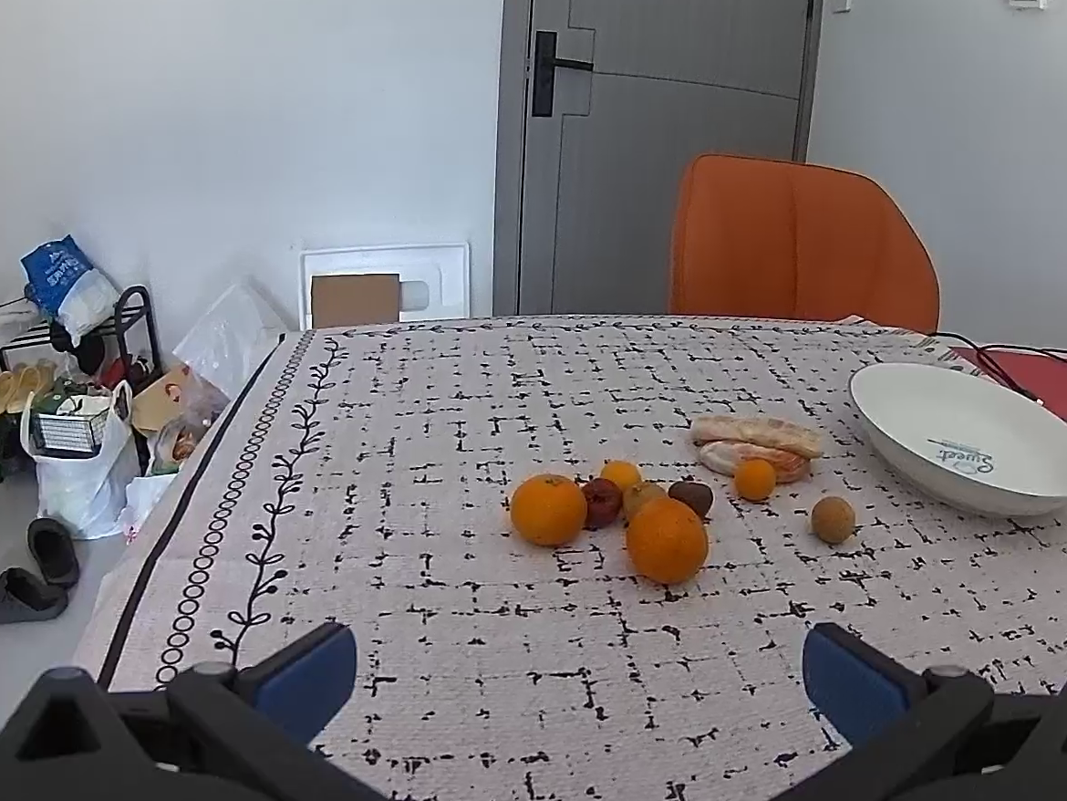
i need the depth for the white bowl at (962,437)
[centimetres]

48.2 centimetres

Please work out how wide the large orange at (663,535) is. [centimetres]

4.1 centimetres

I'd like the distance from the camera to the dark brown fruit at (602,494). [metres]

0.365 metres

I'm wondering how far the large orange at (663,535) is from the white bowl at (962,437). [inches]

12.4 inches

